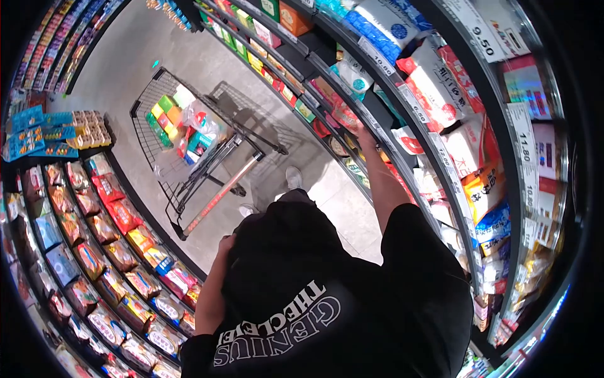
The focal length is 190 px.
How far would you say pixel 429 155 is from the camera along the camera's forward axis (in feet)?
1.156

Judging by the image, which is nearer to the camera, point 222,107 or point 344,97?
point 344,97

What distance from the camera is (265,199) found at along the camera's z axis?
149.7 centimetres

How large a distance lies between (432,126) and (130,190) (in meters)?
2.138

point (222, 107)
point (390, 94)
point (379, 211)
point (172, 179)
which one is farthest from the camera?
point (222, 107)

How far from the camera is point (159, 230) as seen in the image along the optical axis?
1.431 metres

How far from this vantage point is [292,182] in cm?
136.1

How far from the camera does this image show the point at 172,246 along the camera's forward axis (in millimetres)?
1439

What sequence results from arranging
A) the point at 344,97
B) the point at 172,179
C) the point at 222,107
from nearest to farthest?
the point at 344,97 < the point at 172,179 < the point at 222,107

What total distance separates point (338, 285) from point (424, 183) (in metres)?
0.503

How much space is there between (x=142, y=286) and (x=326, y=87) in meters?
1.683

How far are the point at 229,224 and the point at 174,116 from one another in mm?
942

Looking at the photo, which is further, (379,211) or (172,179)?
(172,179)

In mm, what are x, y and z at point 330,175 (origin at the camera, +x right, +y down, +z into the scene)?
(299, -21, 1513)

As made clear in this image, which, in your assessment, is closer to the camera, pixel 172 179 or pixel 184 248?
pixel 172 179

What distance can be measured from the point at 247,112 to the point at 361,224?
1.280 meters

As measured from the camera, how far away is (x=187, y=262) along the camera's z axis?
1.459 meters

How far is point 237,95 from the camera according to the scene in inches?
54.08

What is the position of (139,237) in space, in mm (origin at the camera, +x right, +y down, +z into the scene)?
(-1278, 502, 1187)

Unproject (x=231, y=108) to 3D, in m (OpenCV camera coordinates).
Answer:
(-0.465, -0.530, 1.366)

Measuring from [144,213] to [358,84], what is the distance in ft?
6.173

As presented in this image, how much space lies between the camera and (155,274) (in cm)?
115.6

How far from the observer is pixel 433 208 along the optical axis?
58.1 centimetres
